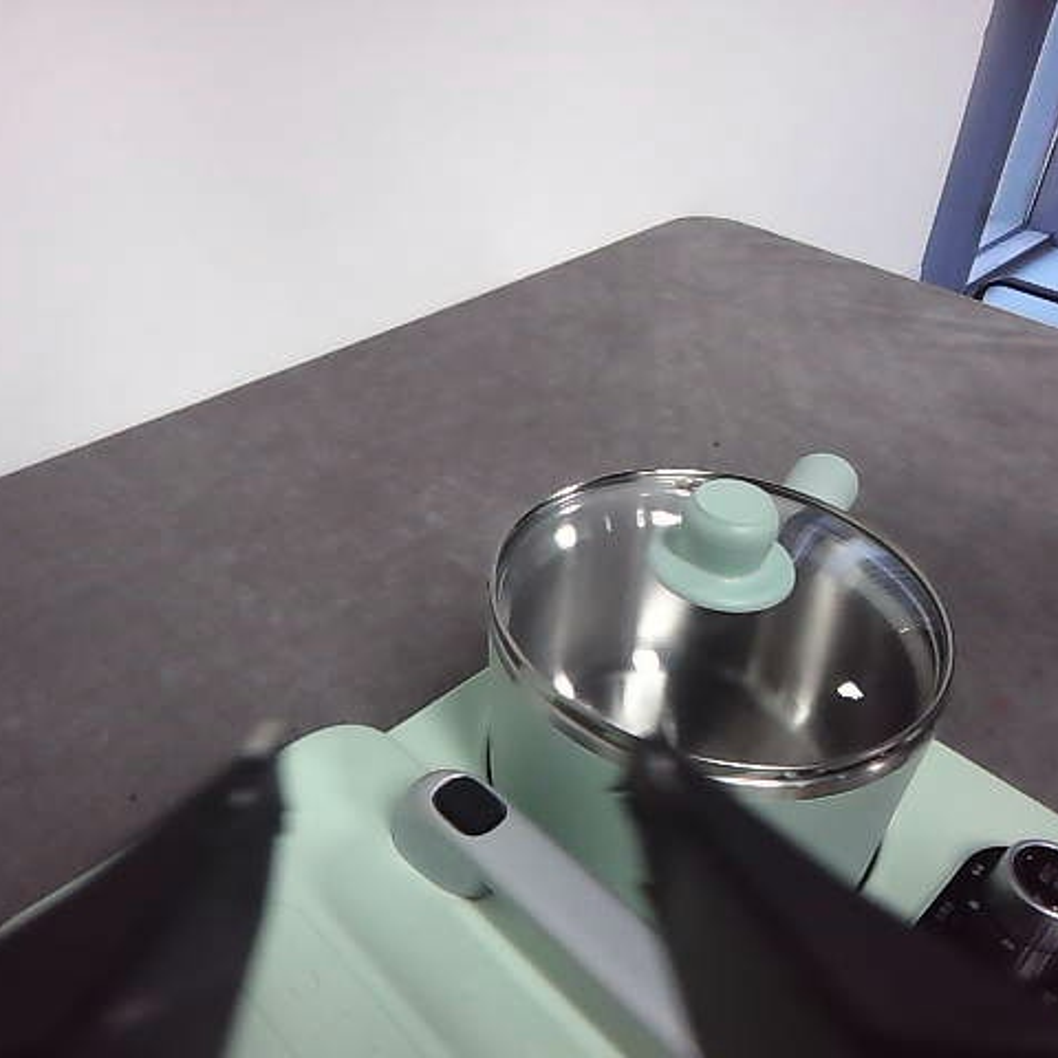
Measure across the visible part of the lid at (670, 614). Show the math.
True size ~ 15.6 cm
Opposite edges: (494, 577), (949, 673)
Size in pixels = sqrt((949 - 494)**2 + (673 - 577)**2) = 465 px
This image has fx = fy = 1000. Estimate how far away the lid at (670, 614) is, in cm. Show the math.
Distance = focal length * true size / size in pixels = 1000 * 15.6 / 465 = 33.5 cm
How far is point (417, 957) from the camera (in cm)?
30.5
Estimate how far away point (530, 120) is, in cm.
83.7
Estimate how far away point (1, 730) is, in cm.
49.0
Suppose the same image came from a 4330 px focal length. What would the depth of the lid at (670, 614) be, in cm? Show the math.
Distance = focal length * true size / size in pixels = 4330 * 15.6 / 465 = 145.3 cm
